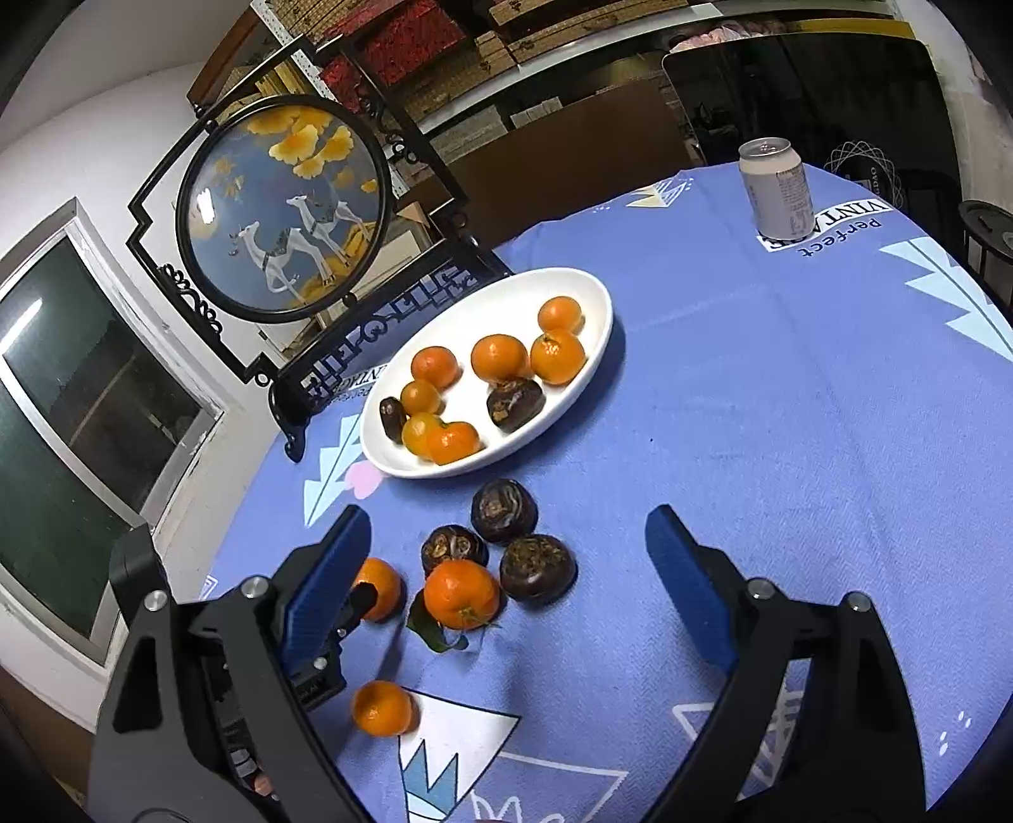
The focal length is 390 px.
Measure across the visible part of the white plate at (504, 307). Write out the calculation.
Real size ≈ 24.2 cm
Opposite edges: (366, 457), (608, 295)
Size in the image = √((608 - 366)² + (457 - 295)²) = 291 px
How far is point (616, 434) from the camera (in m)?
0.243
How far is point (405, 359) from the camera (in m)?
0.423
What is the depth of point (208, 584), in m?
0.375
